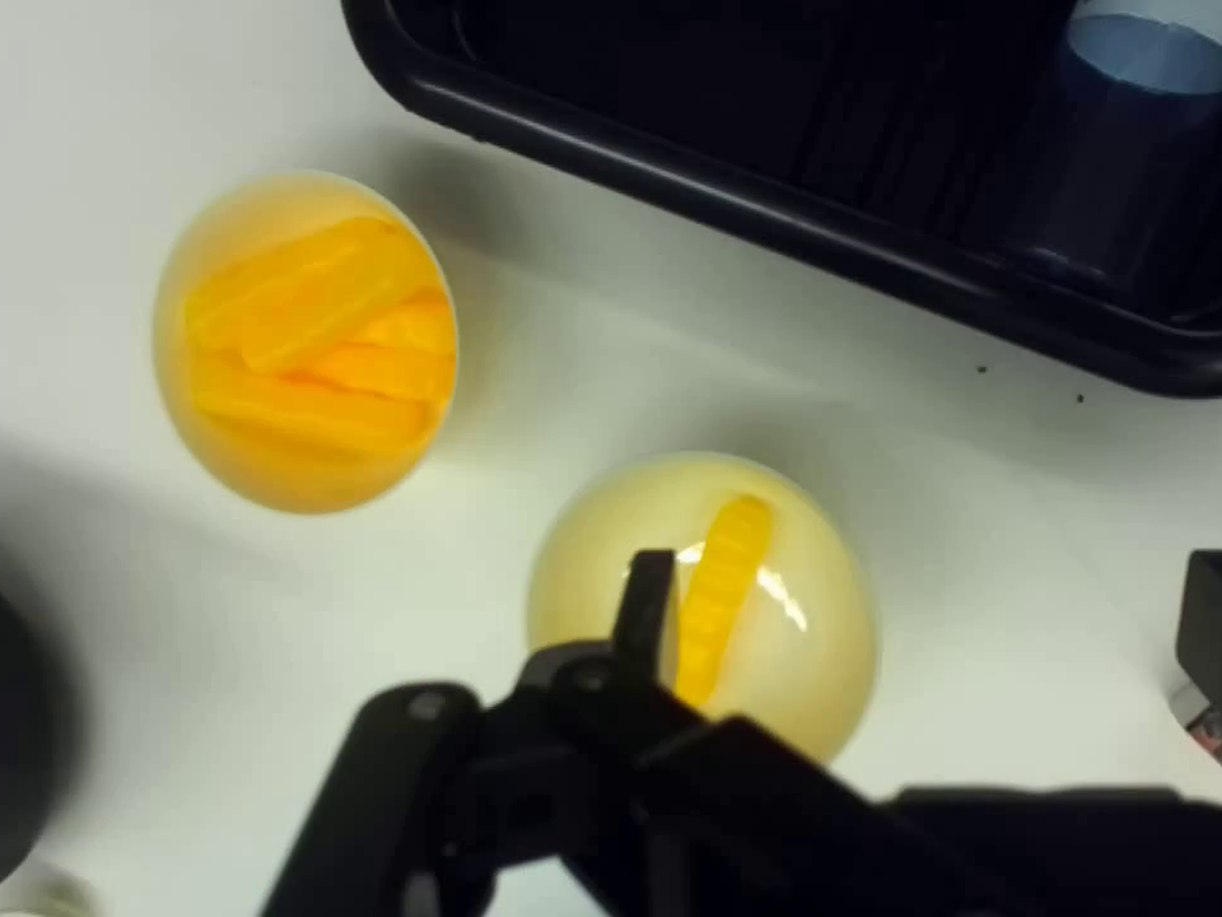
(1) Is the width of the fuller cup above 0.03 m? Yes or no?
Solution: Yes.
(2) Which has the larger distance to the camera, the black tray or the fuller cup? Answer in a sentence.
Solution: That would be the fuller cup.
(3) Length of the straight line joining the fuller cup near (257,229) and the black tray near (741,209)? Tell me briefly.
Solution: 0.125 m
